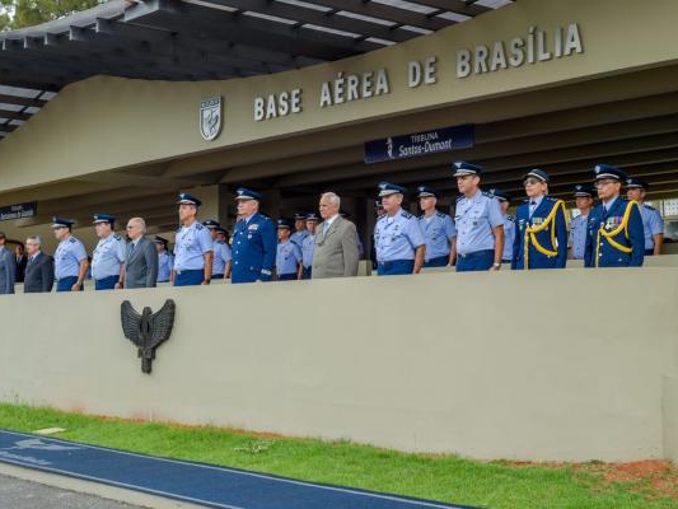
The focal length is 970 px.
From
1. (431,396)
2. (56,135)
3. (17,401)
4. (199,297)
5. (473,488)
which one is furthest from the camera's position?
(56,135)

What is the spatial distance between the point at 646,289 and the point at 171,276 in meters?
9.12

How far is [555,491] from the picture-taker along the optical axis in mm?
6536

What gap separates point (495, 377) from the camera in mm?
7753

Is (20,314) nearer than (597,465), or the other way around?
(597,465)

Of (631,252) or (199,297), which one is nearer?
(631,252)

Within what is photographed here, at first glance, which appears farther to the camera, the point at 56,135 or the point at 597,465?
the point at 56,135

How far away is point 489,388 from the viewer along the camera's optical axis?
779 cm

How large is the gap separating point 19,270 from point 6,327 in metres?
7.61

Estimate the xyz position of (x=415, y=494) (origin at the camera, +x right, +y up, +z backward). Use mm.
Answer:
(540, -1696, -6885)

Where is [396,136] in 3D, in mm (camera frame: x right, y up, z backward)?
(900, 1851, -15316)

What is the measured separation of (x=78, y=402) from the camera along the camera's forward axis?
12.4 meters

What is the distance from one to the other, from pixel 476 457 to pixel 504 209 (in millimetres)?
5331

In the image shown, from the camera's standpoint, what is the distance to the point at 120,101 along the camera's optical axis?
18.8 meters

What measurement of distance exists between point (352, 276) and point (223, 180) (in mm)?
11584

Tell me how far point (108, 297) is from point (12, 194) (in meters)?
14.5

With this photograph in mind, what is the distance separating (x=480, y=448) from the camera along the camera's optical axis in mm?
7794

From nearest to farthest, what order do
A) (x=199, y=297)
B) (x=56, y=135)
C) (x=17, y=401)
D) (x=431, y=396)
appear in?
(x=431, y=396), (x=199, y=297), (x=17, y=401), (x=56, y=135)

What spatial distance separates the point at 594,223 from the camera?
8.15 meters

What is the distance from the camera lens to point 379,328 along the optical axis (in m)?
8.68

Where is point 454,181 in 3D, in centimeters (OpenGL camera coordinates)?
(256, 162, -2156)

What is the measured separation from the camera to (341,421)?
895cm

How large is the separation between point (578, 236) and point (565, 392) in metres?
4.19
